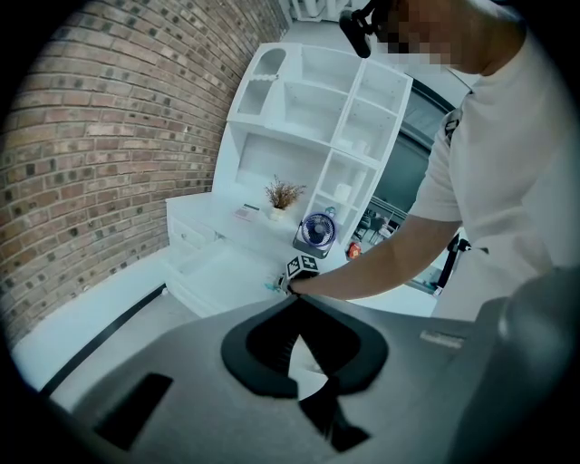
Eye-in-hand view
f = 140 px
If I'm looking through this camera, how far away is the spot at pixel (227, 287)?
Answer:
About 45.6 cm
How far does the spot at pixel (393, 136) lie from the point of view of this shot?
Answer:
About 55.4 cm
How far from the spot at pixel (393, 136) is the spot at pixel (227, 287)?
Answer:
About 106.9 cm
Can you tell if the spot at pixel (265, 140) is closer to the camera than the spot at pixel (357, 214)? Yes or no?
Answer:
No
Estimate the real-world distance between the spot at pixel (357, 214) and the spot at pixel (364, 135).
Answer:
About 56.2 cm
